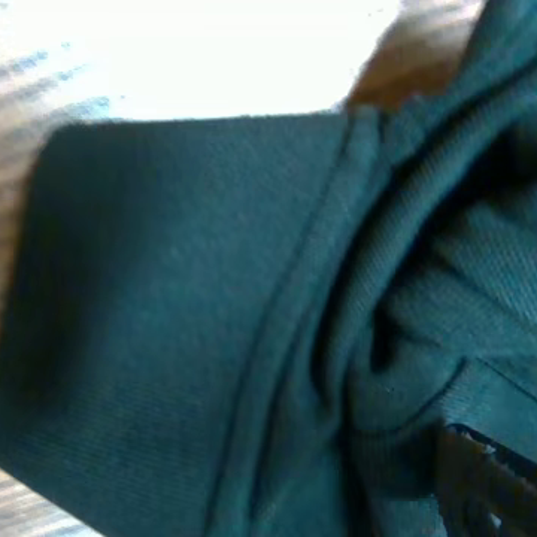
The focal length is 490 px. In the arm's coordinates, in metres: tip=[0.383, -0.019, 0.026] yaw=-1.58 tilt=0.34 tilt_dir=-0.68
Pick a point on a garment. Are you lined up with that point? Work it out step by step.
Garment: pixel (315, 284)
Where the gripper would land: (194, 423)
Error right in the image: about 0.026 m
Error up in the image: about 0.029 m
Image right, in the arm's axes = (cos(yaw), sin(yaw)) = (cos(-1.58), sin(-1.58)) = (-0.009, -1.000)
Image up, in the arm's axes = (-sin(yaw), cos(yaw)) = (1.000, -0.009)
Move = error right * image right + error up * image up = 0.026 * (-0.009, -1.000) + 0.029 * (1.000, -0.009) = (0.029, -0.026) m
Goal = tip + move = (0.383, -0.019) + (0.029, -0.026) = (0.412, -0.045) m
Distance to move = sqrt(0.029^2 + (-0.026)^2) = 0.039 m
Lined up (within 0.02 m)? 0.039 >= 0.02, so no
